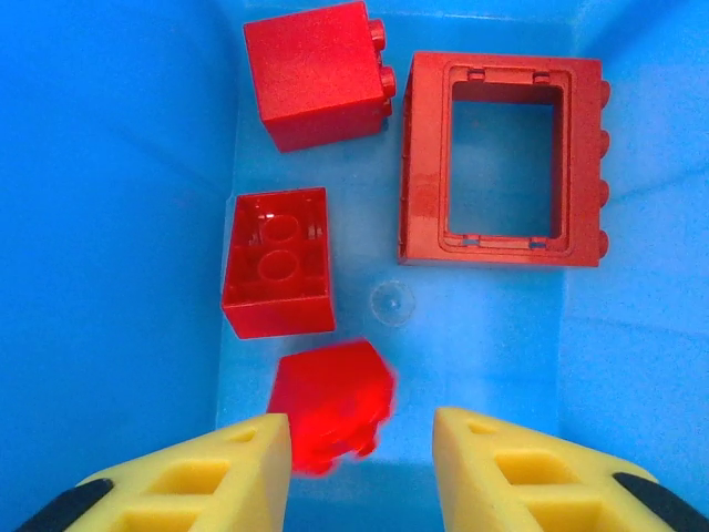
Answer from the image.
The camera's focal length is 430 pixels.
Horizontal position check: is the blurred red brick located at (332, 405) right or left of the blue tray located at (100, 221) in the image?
Right.

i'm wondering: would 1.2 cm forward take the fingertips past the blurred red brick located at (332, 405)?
No.

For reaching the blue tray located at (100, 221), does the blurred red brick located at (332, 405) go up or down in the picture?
Up.

